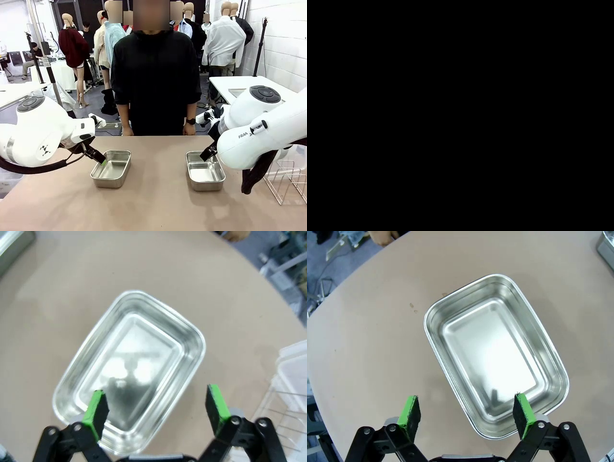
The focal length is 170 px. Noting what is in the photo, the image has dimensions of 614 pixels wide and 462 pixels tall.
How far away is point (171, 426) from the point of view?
251 millimetres

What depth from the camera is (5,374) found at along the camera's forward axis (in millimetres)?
217

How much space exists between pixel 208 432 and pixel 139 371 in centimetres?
15.5

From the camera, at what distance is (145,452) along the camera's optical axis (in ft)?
0.796

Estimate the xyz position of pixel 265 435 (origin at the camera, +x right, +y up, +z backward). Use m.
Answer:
(0.060, -0.045, -0.072)

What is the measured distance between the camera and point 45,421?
22.3 cm

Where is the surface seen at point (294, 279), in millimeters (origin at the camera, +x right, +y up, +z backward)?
(1451, 730, -1262)

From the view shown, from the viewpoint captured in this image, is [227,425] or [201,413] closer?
[227,425]

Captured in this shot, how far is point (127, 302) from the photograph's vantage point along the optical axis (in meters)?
0.232

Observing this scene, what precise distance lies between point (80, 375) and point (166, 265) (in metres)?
0.221

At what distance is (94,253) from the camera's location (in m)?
0.255

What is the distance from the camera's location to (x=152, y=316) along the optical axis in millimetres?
255

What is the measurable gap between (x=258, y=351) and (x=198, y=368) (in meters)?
0.130

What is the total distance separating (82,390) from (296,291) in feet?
5.844

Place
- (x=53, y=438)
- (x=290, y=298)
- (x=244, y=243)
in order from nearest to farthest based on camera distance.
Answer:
1. (x=53, y=438)
2. (x=290, y=298)
3. (x=244, y=243)

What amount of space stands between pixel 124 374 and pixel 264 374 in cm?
25.5

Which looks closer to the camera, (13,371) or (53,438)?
(53,438)

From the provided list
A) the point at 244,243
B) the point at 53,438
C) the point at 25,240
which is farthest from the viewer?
the point at 244,243

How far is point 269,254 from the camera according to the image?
4.564ft

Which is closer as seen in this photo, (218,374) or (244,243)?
(218,374)

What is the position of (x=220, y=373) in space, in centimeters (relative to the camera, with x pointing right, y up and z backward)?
(10.8, -3.7, -26.9)

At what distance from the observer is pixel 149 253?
269 millimetres

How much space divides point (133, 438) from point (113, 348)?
0.137 meters
